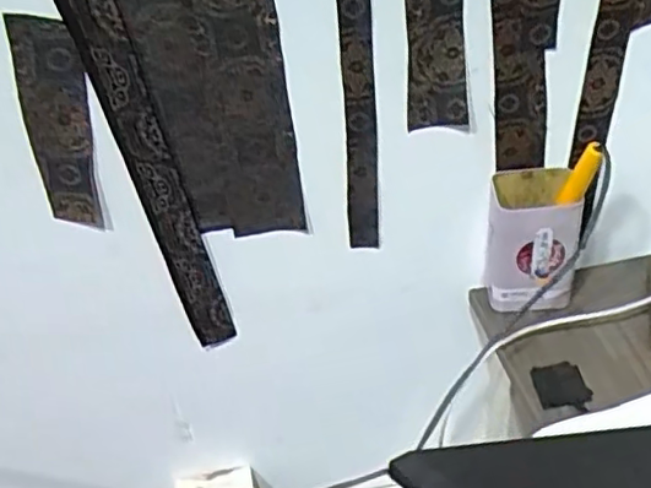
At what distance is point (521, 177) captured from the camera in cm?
67.0

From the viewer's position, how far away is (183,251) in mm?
657

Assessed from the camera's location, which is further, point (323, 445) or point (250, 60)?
point (323, 445)

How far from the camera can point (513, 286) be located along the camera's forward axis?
2.216 ft

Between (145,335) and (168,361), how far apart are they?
1.58 inches

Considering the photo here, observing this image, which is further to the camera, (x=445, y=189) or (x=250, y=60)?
(x=445, y=189)

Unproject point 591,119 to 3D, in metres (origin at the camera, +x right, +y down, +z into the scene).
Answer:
(0.231, -0.108, 0.648)

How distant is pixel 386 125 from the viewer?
62.3 centimetres

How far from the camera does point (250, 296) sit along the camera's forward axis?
2.320ft

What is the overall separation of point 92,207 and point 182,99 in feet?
0.397

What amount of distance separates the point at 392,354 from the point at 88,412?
0.315 m

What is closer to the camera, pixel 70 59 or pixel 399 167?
pixel 70 59

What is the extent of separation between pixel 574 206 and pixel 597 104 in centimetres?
9.8

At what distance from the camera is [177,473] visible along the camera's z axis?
825 millimetres

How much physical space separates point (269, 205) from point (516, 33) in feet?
0.808

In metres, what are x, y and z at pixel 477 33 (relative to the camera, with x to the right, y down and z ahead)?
(0.119, -0.164, 0.584)

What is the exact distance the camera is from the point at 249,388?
764mm

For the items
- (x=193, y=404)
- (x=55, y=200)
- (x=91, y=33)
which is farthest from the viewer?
(x=193, y=404)

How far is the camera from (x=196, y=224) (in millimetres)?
643

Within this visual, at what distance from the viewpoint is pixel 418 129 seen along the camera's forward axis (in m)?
0.630

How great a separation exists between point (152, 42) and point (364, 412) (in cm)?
43.8

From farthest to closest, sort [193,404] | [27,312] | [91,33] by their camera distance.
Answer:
[193,404] > [27,312] > [91,33]

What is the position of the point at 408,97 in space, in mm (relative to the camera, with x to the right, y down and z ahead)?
(68, -119, 609)
